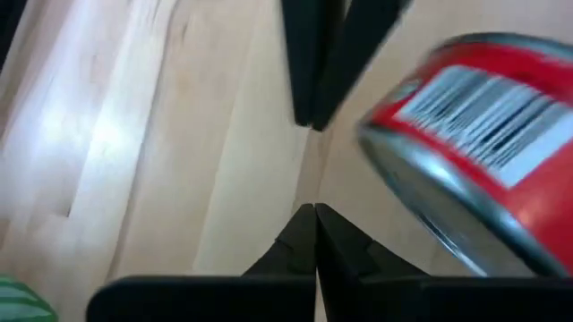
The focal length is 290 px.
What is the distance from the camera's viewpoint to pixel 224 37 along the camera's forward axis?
0.168 meters

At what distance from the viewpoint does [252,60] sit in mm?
161

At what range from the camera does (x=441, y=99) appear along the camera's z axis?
6.1 centimetres

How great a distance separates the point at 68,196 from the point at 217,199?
3.88 inches

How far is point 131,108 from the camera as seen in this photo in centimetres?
17.4

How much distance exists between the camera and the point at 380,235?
129 millimetres

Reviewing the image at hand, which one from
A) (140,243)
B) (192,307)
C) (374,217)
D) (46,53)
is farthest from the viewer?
(46,53)

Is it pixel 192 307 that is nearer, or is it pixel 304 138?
pixel 192 307

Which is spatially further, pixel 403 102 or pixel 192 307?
pixel 403 102

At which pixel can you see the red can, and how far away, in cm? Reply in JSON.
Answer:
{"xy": [474, 134], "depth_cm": 5.4}

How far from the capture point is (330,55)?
0.232 ft

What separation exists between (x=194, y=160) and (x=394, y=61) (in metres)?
0.115

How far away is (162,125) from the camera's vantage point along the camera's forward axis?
16.7 cm

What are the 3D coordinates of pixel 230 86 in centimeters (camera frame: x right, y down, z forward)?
(-3.3, -4.3, 16.1)

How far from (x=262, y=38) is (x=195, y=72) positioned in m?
0.043

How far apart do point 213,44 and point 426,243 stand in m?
0.154

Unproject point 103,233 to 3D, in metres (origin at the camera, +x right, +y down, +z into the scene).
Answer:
(-0.105, 0.039, 0.163)

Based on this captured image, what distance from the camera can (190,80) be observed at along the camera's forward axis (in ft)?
0.552
